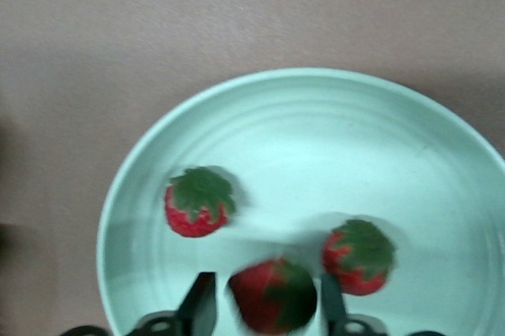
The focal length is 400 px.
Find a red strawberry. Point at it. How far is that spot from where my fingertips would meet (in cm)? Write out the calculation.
Where the fingertips would meet: at (267, 310), depth ≈ 16.4 cm
Red strawberry: at (357, 253), depth ≈ 17.3 cm
Forward = object depth − fingertip depth = 17.3 − 16.4 = 0.9 cm
Right of the fingertips ≈ 3.9 cm
Down from the fingertips ≈ -2.2 cm
Straight-line distance = √(forward² + right² + down²) = √(0.9² + 3.9² + (-2.2)²) = 4.6 cm
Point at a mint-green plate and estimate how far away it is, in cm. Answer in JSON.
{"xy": [319, 147], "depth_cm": 17.8}
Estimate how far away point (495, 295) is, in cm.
17.3
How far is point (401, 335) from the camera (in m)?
0.191
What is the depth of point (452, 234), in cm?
17.6
